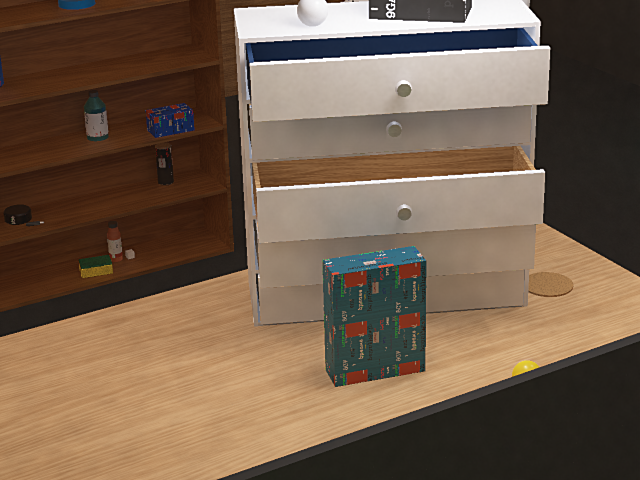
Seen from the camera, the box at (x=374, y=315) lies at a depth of 7.7 feet.
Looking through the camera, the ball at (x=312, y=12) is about 7.7 feet away.
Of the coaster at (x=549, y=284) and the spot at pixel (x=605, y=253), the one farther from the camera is the spot at pixel (x=605, y=253).
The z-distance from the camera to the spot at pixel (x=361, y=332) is 7.7 feet.
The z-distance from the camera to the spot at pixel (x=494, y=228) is 8.0 feet.
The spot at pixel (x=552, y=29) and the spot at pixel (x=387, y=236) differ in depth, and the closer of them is the spot at pixel (x=387, y=236).
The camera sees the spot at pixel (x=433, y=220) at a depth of 7.8 feet.
